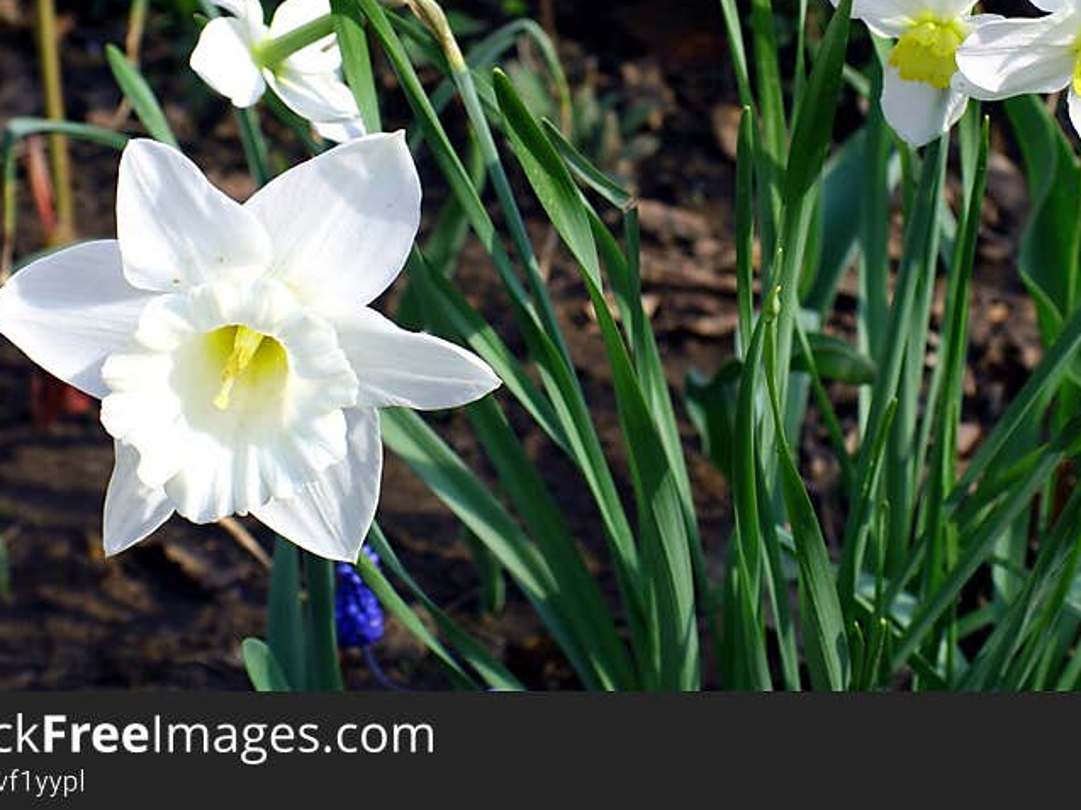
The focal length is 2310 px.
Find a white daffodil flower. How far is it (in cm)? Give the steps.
Location: (243, 342)
Endpoints: (14, 342), (477, 357)
Span in pixels = √((477 − 14)² + (357 − 342)²) = 463 px
Physical span ≈ 8.3 cm
Distance = focal length × physical span / span in pixels = 2310 × 8.3 / 463 = 41.4 cm
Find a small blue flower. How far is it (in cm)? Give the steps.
Location: (357, 607)
Endpoints: (360, 646), (362, 547)
Span in pixels = √((362 − 360)² + (646 − 547)²) = 99 px
Physical span ≈ 2.4 cm
Distance = focal length × physical span / span in pixels = 2310 × 2.4 / 99 = 56.0 cm
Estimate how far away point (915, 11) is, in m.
0.432
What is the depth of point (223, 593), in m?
0.644
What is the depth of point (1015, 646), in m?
0.493
